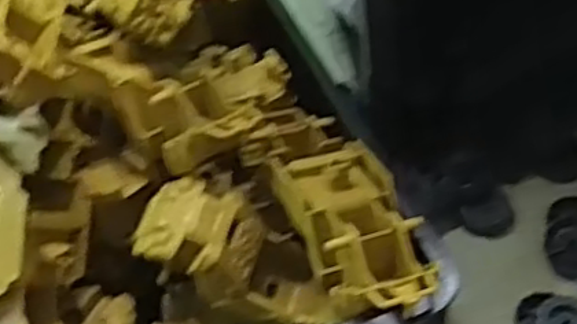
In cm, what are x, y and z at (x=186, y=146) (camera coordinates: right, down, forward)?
(-5.6, -0.8, 47.6)

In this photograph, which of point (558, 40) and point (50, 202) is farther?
point (558, 40)

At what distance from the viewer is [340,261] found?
0.46 m

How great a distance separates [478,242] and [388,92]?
0.12 meters

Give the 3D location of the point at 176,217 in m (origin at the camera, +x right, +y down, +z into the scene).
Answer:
(-0.061, 0.031, 0.470)

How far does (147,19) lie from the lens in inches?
19.28

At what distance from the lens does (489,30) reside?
0.65 meters

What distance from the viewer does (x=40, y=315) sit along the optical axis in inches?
18.90

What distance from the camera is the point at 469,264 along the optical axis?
56.1cm

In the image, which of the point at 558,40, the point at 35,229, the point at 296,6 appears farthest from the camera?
the point at 296,6

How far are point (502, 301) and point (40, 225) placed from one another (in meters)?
0.29

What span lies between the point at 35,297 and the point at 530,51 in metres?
0.40

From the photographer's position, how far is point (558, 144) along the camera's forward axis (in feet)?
2.01

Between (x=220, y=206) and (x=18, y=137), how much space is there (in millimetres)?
112

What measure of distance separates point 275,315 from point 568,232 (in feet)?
0.70

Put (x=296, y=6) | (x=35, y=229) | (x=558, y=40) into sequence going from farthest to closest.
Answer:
1. (x=296, y=6)
2. (x=558, y=40)
3. (x=35, y=229)

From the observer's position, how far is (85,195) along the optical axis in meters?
0.50

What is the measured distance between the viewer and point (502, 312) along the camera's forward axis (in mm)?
536

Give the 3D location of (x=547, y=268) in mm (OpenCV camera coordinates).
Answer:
(174, 71, 552)

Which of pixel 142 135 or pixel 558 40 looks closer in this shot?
pixel 142 135

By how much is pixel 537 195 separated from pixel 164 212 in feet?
0.87

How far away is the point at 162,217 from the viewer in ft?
1.55

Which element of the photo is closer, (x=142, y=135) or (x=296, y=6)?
(x=142, y=135)
